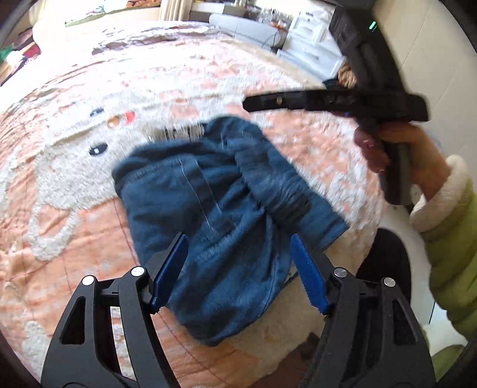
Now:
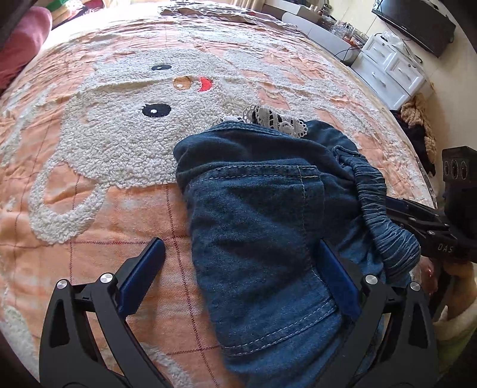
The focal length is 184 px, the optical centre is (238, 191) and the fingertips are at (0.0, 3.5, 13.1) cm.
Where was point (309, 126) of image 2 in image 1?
[208, 126]
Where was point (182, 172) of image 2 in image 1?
[116, 186]
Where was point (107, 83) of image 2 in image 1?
[60, 136]
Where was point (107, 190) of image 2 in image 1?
[78, 213]
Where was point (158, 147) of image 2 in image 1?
[103, 175]
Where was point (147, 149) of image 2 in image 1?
[97, 179]
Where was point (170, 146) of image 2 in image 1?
[110, 172]
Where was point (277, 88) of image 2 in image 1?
[188, 100]
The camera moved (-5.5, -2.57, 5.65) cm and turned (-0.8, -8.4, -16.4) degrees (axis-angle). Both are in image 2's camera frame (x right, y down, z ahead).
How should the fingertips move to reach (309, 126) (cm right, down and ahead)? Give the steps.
Same point in image 1: (208, 126)
Lens distortion: too large to triangulate
Depth ≈ 16.9 cm
Right of the camera ≈ 7.2 cm
Down from the camera ≈ -6.5 cm
From the fingertips = (right, down, depth) - fingertips = (7.2, -6.5, 16.9) - (0.0, 3.5, 13.1) = (7.2, -10.0, 3.8) cm
If I closed now, would that point be between the fingertips? no
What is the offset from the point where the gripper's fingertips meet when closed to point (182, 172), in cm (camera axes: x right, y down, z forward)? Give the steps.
Same point in image 1: (116, 186)
Lens distortion: too large to triangulate
Depth ≈ 11.2 cm
Right of the camera = (x - centre x) × depth / focal length = (182 - 238) × 11.2 / 184 = -3.4 cm
Down from the camera = (y - centre y) × depth / focal length = (172 - 191) × 11.2 / 184 = -1.2 cm
From the fingertips = (right, down, depth) - fingertips = (-3.4, -1.2, 11.2) - (0.0, 3.5, 13.1) = (-3.4, -4.7, -1.9) cm
If I closed now, would that point be between the fingertips? no
